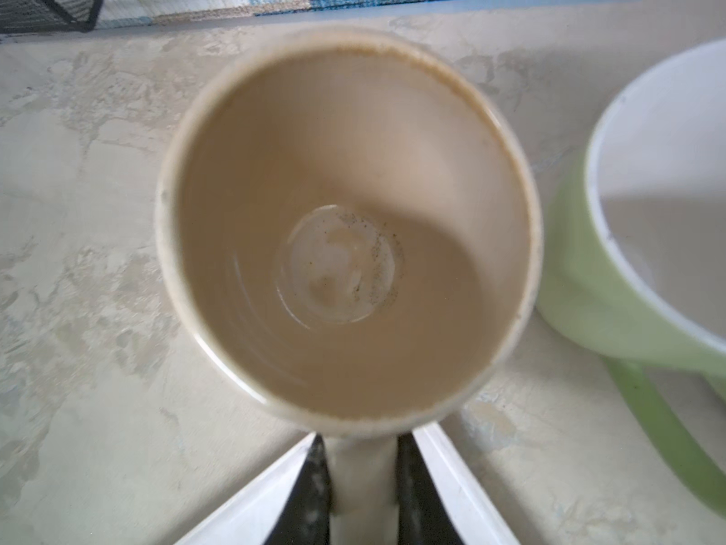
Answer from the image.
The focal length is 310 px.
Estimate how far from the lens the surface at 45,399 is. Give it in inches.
9.3 inches.
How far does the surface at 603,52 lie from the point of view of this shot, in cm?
19.8 centimetres.
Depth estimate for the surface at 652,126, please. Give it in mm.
100 millimetres.
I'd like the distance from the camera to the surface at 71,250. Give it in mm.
269 millimetres.
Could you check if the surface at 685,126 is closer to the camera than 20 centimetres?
Yes.
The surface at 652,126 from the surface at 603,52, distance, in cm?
14.7 centimetres.
